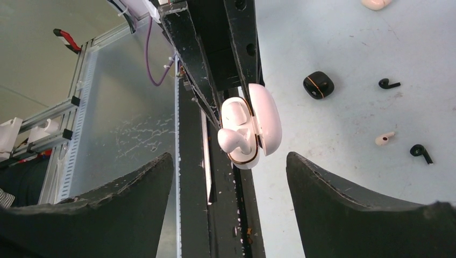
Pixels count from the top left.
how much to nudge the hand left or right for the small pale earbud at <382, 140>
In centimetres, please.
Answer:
Right by 23.2 centimetres
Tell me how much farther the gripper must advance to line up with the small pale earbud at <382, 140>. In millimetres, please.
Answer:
About 127 millimetres
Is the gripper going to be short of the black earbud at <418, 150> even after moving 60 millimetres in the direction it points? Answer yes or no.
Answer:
Yes
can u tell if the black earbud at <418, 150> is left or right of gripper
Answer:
Right
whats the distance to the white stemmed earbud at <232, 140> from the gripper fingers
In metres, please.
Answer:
About 0.014 metres
